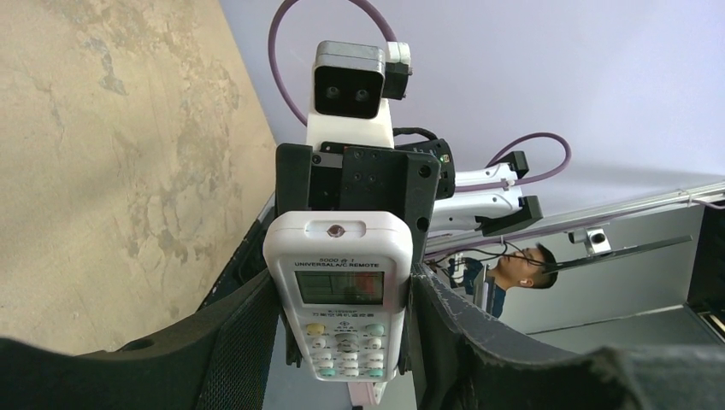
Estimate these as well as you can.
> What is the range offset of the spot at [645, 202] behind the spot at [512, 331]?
73.6 centimetres
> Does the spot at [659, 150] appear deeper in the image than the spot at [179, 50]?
Yes
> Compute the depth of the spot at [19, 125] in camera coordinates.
27.2 centimetres
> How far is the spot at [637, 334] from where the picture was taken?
269.6 centimetres
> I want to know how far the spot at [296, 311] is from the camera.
13.8 centimetres
